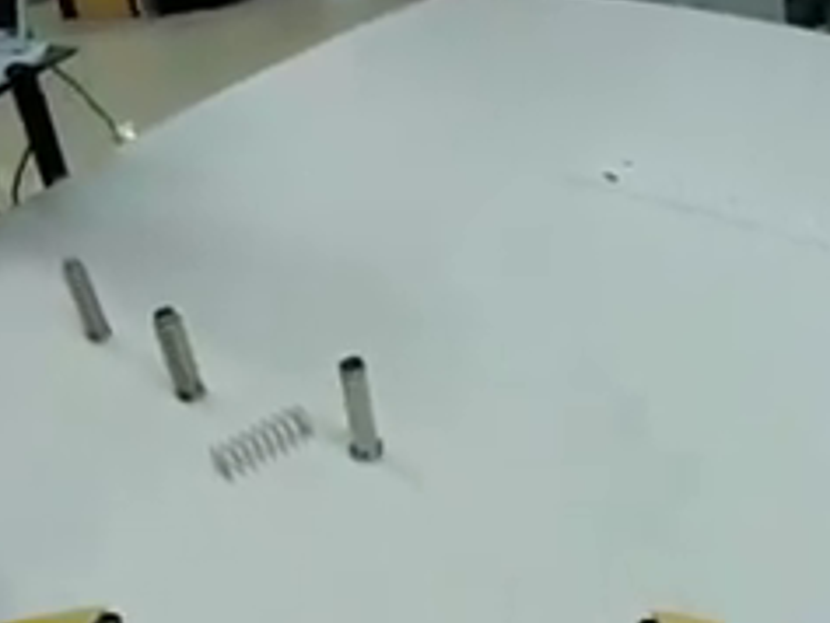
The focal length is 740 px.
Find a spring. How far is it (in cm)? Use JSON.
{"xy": [264, 442], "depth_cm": 37.6}
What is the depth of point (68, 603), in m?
0.30
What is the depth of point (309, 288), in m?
0.48
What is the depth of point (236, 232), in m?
0.56
